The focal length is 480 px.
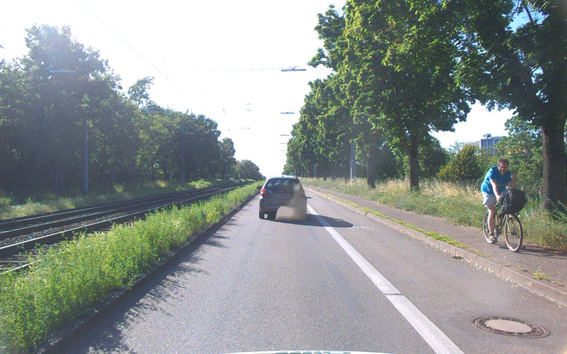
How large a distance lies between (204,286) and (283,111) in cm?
4654

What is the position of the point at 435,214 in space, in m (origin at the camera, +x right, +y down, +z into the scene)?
(5.10, 1.33, 16.56)

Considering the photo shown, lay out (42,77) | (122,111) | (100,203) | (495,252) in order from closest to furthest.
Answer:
1. (495,252)
2. (100,203)
3. (42,77)
4. (122,111)

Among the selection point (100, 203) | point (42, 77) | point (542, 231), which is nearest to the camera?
point (542, 231)

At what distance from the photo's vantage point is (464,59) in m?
12.4

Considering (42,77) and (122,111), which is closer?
(42,77)

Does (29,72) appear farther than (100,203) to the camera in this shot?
Yes

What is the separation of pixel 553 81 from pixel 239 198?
16.1m

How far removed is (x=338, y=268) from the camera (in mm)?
8064

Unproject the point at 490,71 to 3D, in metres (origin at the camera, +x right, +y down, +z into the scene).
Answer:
(4.95, -2.40, 11.67)

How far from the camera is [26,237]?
12.9m

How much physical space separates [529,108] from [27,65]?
130 feet

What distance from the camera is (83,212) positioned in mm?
21201

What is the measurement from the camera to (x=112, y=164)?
4905 cm

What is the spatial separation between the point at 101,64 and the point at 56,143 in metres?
7.49

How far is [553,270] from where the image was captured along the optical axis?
733 centimetres

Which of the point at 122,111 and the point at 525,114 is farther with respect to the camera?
the point at 122,111

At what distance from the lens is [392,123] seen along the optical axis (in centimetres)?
2202

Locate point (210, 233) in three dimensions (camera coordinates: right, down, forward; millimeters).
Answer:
(-2011, 1459, 12300)

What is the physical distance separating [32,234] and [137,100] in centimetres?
4864

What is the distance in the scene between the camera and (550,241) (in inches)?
352

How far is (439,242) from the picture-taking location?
10995 millimetres

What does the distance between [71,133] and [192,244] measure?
32223mm
